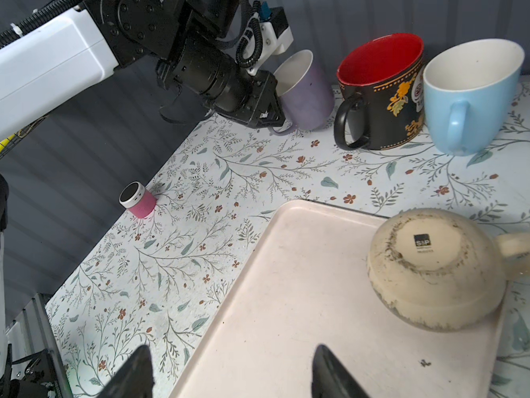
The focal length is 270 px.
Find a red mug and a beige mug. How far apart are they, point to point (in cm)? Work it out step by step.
Red mug: pixel (380, 93), depth ≈ 34.2 cm
Beige mug: pixel (435, 270), depth ≈ 20.6 cm
Gap in the image plane ≈ 18.4 cm
Depth gap = 34.2 - 20.6 = 13.6 cm
Total distance = √(gap in the image plane² + depth gap²) = √(18.4² + 13.6²) = 22.9 cm
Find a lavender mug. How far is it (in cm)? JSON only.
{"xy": [304, 93], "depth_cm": 40.0}
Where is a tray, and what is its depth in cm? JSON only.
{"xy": [278, 345], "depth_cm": 31.7}
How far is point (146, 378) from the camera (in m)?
0.09
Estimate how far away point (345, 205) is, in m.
0.39
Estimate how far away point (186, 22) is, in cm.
28.1
